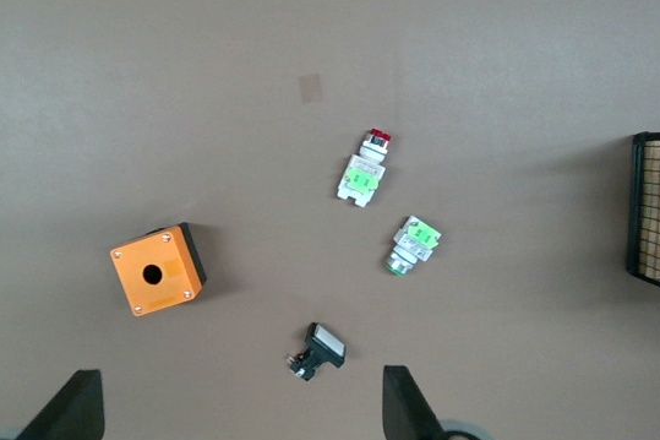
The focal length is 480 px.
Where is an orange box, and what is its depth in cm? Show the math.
Pixel: (158, 266)
Endpoints: (147, 234), (172, 305)
Size in pixels = √((172 - 147)² + (305 - 234)²) = 75 px
Real size ≈ 7.9 cm
Distance = focal length · real size / size in pixels = 480 · 7.9 / 75 = 50.6 cm
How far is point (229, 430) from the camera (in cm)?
58.7
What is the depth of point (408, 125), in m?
0.53
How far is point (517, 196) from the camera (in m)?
0.53
